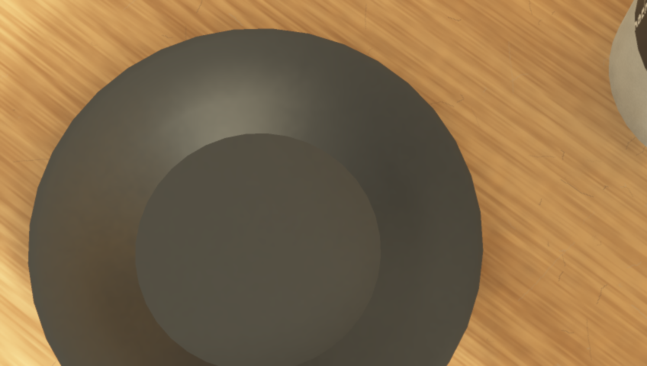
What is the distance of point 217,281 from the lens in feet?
1.42

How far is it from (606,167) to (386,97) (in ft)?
0.27

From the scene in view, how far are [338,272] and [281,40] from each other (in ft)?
0.27

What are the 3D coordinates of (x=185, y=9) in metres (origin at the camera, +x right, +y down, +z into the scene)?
(-0.050, -0.063, 0.465)

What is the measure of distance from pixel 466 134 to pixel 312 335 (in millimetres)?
91

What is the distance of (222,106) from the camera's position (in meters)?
0.44

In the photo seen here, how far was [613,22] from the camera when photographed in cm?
46.4

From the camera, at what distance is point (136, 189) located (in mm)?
438

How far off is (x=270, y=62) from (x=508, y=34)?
8.8cm

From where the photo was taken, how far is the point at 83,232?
428 mm

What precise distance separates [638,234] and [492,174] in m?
0.05

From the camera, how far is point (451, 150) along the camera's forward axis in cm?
42.9

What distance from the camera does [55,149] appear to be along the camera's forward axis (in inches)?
16.87

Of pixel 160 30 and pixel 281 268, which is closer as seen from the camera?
pixel 281 268

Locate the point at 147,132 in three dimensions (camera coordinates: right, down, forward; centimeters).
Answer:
(-6.0, -1.7, 44.0)

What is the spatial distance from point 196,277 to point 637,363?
15.1 centimetres

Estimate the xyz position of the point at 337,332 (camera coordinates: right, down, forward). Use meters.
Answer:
(0.005, 0.050, 0.427)

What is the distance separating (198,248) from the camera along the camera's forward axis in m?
0.43

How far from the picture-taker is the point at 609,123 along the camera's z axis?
453 mm

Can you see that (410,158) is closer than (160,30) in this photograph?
Yes
